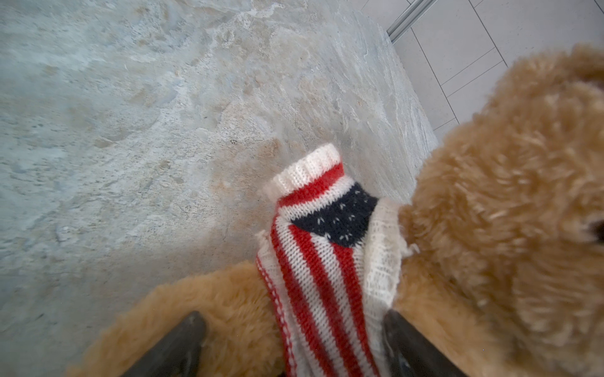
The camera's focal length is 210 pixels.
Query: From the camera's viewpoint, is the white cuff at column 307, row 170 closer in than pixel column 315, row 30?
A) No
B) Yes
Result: B
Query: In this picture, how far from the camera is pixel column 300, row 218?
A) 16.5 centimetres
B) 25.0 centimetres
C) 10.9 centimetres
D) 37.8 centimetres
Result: C
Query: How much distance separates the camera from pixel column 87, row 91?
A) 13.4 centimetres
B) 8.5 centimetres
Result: A
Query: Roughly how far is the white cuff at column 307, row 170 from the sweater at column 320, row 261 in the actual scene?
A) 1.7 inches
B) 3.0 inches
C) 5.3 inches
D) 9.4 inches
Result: A
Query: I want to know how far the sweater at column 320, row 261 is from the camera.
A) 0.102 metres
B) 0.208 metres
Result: A
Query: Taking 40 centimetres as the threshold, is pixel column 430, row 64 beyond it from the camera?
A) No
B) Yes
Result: B
